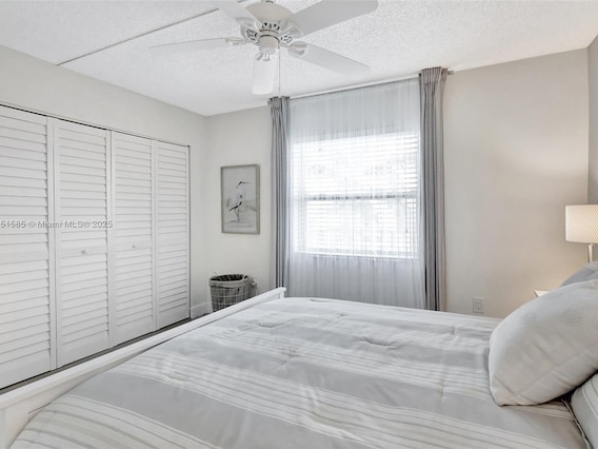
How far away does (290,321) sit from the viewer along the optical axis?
1.78 metres

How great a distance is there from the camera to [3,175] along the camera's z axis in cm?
251

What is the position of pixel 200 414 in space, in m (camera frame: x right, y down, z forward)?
(-0.29, 0.55, 0.98)

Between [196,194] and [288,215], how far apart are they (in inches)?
51.8

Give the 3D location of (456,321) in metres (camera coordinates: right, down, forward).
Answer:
(0.84, 0.52, 1.74)

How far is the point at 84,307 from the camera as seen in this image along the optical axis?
3013 millimetres

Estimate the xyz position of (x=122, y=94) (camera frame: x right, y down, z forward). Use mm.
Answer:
(-1694, -1254, 3292)

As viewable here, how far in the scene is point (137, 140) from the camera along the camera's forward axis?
135 inches

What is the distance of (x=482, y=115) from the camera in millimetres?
2733

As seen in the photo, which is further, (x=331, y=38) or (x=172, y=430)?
(x=331, y=38)

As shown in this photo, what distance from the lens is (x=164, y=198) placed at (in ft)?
12.2

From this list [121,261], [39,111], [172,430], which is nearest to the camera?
[172,430]

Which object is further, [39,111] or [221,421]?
[39,111]

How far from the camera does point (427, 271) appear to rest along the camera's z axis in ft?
9.40

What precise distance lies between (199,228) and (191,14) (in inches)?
101

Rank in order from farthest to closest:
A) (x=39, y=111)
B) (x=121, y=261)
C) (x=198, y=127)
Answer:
1. (x=198, y=127)
2. (x=121, y=261)
3. (x=39, y=111)

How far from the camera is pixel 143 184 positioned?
11.4 feet

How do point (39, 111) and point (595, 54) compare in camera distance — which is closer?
point (595, 54)

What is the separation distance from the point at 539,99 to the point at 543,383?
2457mm

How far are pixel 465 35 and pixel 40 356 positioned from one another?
399cm

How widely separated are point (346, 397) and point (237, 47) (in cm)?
243

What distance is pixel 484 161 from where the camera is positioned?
8.98 feet

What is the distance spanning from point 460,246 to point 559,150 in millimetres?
1041
